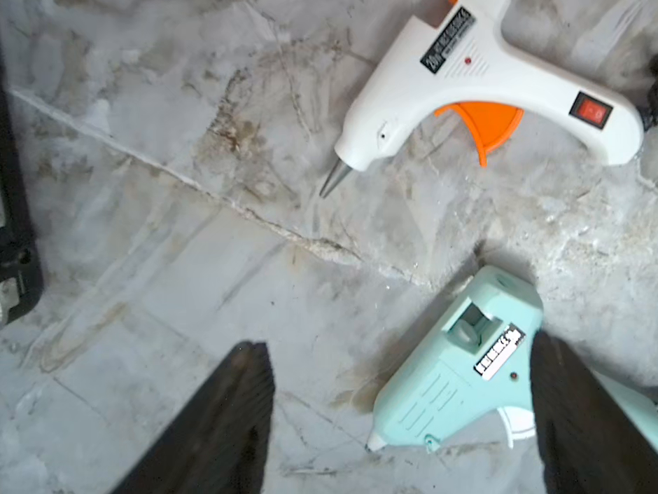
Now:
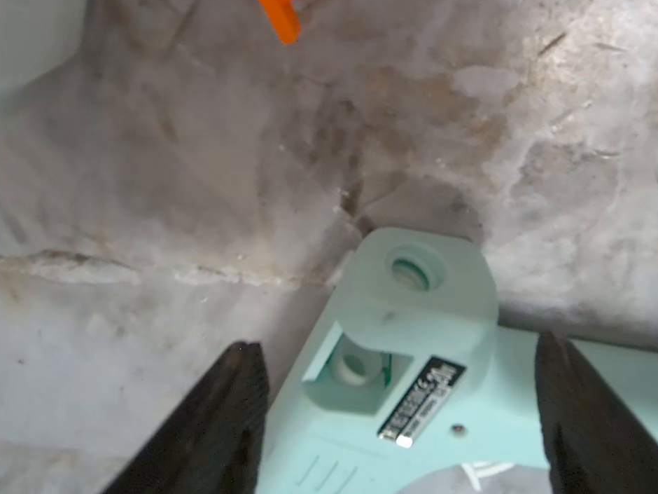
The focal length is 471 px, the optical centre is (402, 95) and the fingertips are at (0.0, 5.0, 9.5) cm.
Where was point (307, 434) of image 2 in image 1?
[438, 359]
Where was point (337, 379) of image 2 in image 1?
[456, 334]
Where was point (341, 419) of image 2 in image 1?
[458, 352]
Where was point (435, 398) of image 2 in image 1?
[507, 350]
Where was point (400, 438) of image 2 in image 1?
[484, 374]
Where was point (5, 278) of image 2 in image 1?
[295, 249]
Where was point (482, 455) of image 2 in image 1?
[522, 401]
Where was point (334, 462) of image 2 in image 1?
[446, 382]
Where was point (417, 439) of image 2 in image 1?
[492, 377]
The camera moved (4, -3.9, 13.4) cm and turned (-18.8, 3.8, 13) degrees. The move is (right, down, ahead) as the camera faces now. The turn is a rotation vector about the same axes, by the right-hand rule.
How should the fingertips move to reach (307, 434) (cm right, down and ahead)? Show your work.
Match in image 1: (438, 359)
Lens distortion: small
Corrected for the turn = (438, 359) rotated by (18.8, -3.8, -13) degrees = (440, 173)
Disparity in y = 173 − 434 = -261 px
Pixels from centre = 173 − 95 = 78 px
Depth = (focal length × move down − pixels from centre × move ahead) / disparity = (471 × (-3.9) − 78 × 13.4) / (-261) = (-1836.9 − 1045.2) / (-261) = -2882.1 / (-261) = 11.0 cm
Right of the camera ≈ -2.2 cm
Down from the camera ≈ 7.4 cm
From the fingertips = (right, down, depth) − fingertips = (-2.2, 7.4, 11.0) − (0.0, 5.0, 9.5) = (-2.2, 2.4, 1.5) cm
Would closing now pinch that exact spot? no
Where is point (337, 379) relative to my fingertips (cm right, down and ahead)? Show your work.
Match in image 1: (456, 334)
Lens distortion: small
Corrected for the turn = (456, 334) rotated by (18.8, -3.8, -13) degrees = (451, 150)
Disparity in y = 150 − 379 = -229 px
Pixels from centre = 150 − 95 = 55 px
Depth = (focal length × move down − pixels from centre × move ahead) / disparity = (471 × (-3.9) − 55 × 13.4) / (-229) = (-1836.9 − 737) / (-229) = -2573.9 / (-229) = 11.2 cm
Right of the camera ≈ -1.6 cm
Down from the camera ≈ 6.2 cm
From the fingertips = (right, down, depth) − fingertips = (-1.6, 6.2, 11.2) − (0.0, 5.0, 9.5) = (-1.6, 1.2, 1.7) cm
Would closing now pinch that exact spot? no
